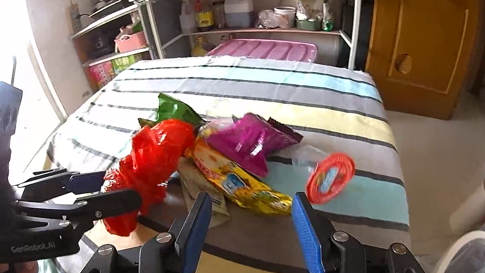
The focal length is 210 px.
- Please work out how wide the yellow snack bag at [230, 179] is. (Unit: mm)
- approximately 26 millimetres
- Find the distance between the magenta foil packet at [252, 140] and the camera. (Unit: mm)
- approximately 174 millimetres
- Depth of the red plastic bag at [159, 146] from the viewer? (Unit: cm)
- approximately 14.4 centimetres
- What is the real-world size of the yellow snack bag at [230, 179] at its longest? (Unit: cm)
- approximately 9.3 centimetres
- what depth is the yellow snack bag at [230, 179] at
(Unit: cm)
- approximately 16.1 centimetres
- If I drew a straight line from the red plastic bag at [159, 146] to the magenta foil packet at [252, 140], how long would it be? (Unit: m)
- approximately 0.076 metres
